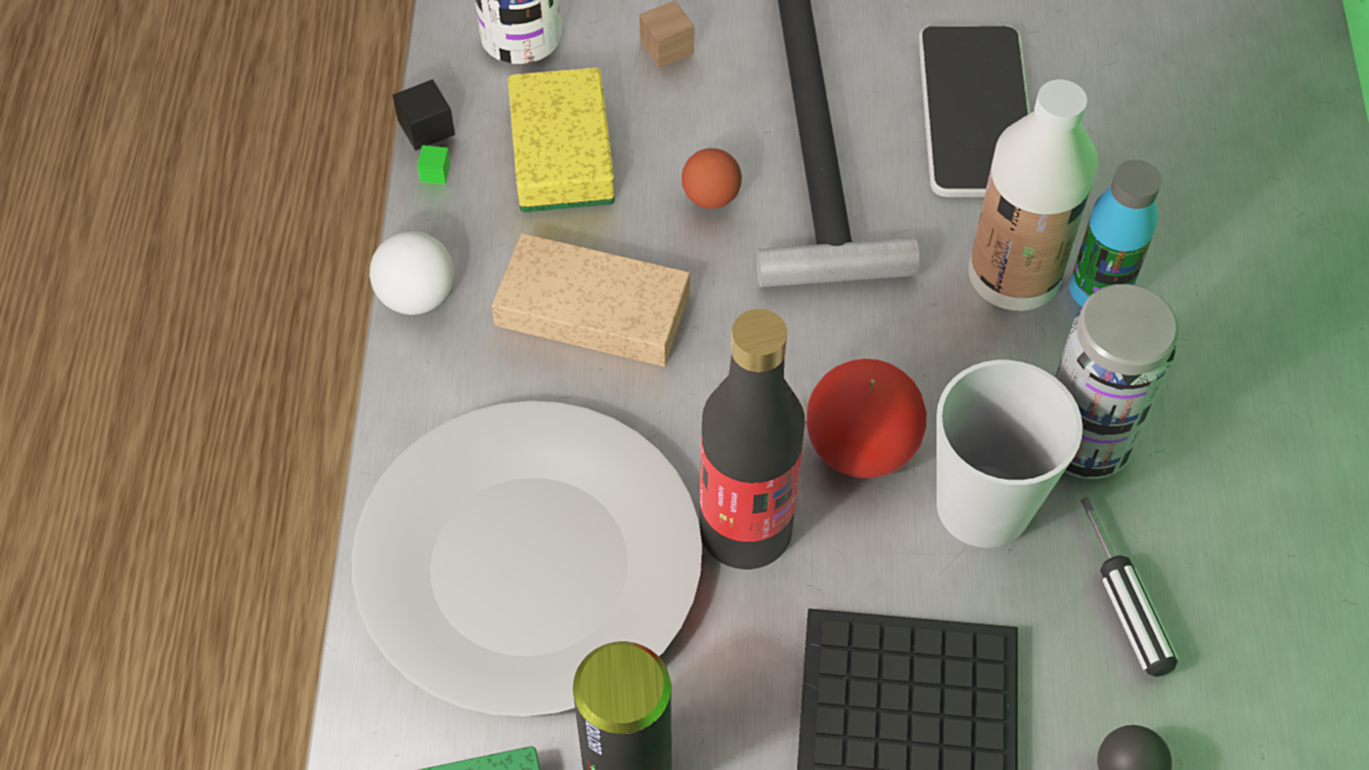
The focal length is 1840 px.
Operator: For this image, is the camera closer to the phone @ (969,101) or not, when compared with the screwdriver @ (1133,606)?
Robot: no
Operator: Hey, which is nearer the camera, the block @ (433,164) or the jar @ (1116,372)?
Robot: Should be the jar.
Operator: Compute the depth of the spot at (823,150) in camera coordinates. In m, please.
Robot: It's roughly 1.31 metres from the lens.
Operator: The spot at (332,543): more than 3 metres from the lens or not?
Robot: no
